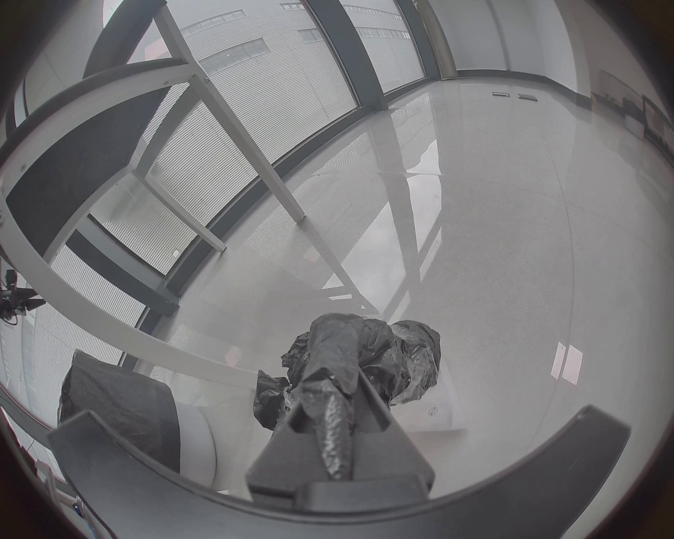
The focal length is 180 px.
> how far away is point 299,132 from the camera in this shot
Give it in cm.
76.6 cm
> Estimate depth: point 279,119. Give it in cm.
67.8 cm
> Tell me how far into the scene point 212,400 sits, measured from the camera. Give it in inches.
9.5 in
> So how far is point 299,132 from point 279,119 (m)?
0.123 m
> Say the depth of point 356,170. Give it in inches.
19.0 in
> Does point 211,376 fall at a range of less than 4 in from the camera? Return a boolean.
False
